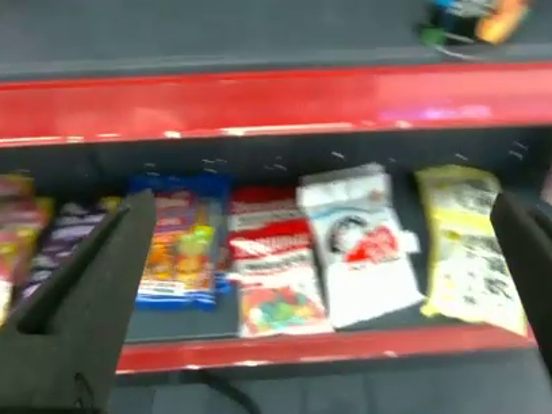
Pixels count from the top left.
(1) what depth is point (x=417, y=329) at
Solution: approximately 60.9 centimetres
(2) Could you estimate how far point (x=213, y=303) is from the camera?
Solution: approximately 62.1 centimetres
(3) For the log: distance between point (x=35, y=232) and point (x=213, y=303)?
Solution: approximately 32.1 centimetres
